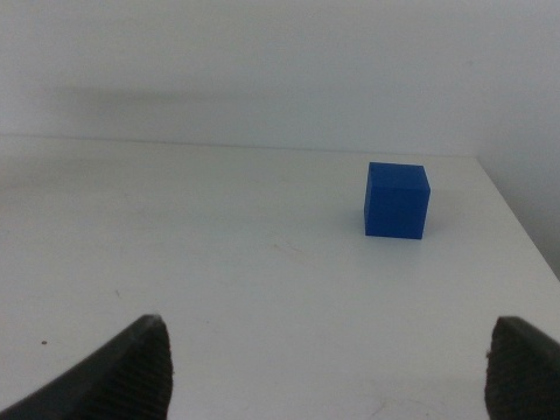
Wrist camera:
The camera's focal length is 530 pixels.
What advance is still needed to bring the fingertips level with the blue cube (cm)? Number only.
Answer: 32.7
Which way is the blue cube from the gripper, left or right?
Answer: right
